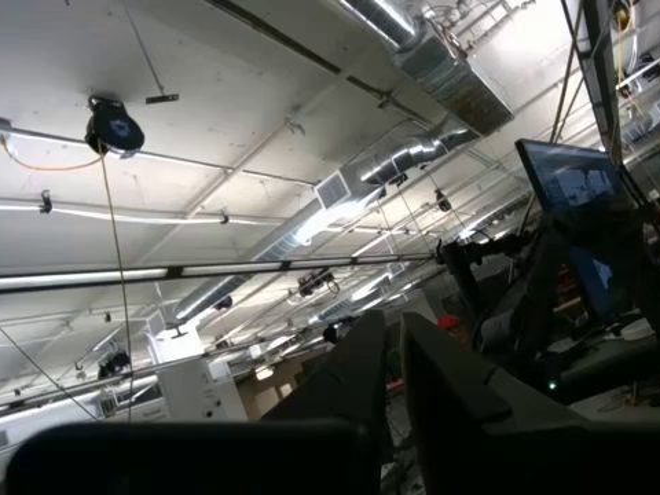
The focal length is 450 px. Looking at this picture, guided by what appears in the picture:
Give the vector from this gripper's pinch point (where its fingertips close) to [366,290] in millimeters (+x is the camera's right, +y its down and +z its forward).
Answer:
(392, 463, 4844)

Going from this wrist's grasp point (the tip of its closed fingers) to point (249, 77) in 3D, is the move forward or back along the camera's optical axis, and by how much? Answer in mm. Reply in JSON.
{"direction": "forward", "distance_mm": 2422}

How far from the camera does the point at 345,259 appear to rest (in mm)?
4850

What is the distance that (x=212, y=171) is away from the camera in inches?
122.98

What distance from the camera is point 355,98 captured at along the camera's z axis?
3.078 m

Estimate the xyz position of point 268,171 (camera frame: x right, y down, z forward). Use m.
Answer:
(-0.460, -0.577, 3.407)

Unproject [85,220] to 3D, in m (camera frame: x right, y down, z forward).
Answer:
(-1.607, -0.176, 3.006)

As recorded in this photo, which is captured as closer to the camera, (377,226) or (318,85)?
(318,85)

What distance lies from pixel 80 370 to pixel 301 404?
5399 millimetres

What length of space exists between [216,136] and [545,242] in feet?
8.474

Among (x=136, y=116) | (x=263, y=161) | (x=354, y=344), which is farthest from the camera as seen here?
(x=263, y=161)

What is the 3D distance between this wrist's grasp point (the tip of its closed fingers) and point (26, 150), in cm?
276.4

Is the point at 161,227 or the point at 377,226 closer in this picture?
the point at 161,227

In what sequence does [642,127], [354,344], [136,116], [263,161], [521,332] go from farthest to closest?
[642,127], [263,161], [136,116], [521,332], [354,344]

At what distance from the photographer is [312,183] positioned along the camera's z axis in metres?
3.844

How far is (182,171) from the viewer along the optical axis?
2.988 m

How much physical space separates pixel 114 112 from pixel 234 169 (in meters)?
1.023

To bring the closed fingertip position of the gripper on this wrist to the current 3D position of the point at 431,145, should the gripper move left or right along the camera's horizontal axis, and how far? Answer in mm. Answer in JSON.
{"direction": "right", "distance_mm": 795}

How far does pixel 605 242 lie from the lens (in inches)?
22.67

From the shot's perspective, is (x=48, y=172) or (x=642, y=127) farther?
(x=642, y=127)

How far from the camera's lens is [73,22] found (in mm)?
1890

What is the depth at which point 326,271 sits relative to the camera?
195.77 inches

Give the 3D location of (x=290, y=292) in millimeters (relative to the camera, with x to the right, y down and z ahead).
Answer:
(-435, 502, 5020)

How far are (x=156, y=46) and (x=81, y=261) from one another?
191.1 cm

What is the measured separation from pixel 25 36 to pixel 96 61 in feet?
0.902

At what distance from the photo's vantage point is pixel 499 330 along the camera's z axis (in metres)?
0.500

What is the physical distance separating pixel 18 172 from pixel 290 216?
2.114 metres
